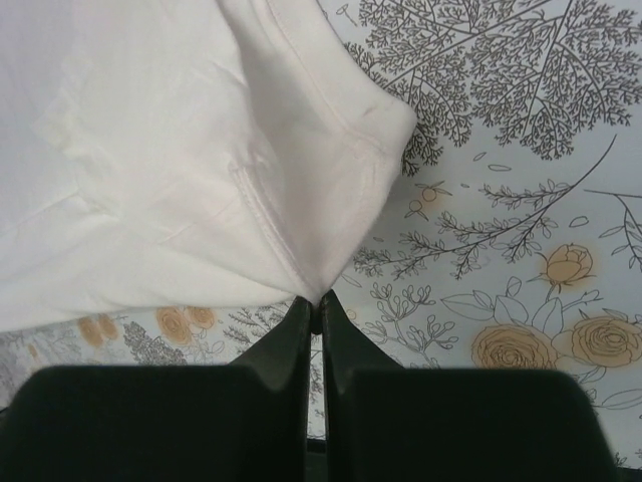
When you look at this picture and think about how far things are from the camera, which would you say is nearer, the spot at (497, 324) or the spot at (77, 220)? the spot at (497, 324)
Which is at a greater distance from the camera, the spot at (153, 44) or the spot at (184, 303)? the spot at (184, 303)
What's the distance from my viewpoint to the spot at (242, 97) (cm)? 20.5 cm
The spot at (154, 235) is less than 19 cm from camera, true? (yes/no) no
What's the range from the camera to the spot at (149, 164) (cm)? 26.0 cm
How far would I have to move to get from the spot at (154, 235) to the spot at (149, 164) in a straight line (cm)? 4.9 cm
